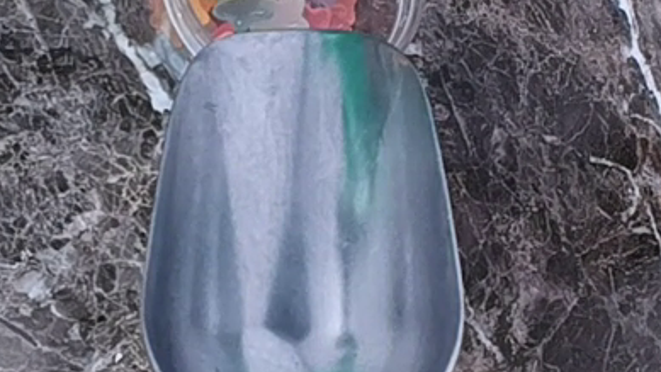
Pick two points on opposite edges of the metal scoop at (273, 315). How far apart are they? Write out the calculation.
Actual size ≈ 5.8 cm
Endpoints: (143, 315), (461, 315)
Size in the image = 461 − 143 = 318 px
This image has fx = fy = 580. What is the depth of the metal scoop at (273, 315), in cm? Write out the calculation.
Depth = focal length × actual size ÷ size in the image = 580 × 5.8 ÷ 318 = 10.6 cm
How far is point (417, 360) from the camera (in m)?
0.10
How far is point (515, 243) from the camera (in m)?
0.28
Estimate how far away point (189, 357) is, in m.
0.09
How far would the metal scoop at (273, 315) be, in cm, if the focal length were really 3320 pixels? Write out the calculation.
Depth = focal length × actual size ÷ size in the image = 3320 × 5.8 ÷ 318 = 60.6 cm
